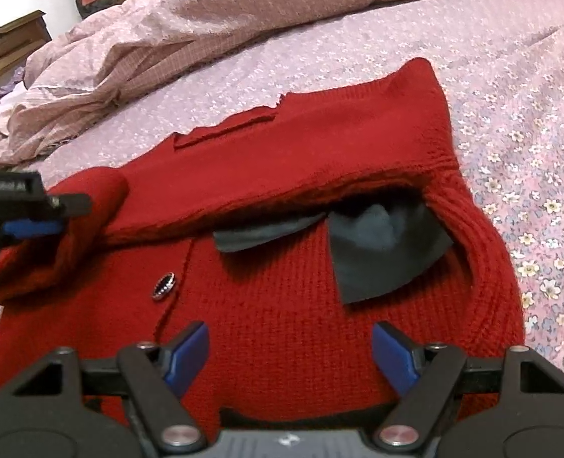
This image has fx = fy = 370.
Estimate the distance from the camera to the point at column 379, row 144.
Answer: around 23.1 cm
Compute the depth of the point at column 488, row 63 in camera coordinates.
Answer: around 31.6 cm
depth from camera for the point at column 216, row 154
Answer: around 33.9 cm
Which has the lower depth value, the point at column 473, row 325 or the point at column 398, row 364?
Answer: the point at column 398, row 364
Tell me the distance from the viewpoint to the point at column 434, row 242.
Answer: around 17.3 cm
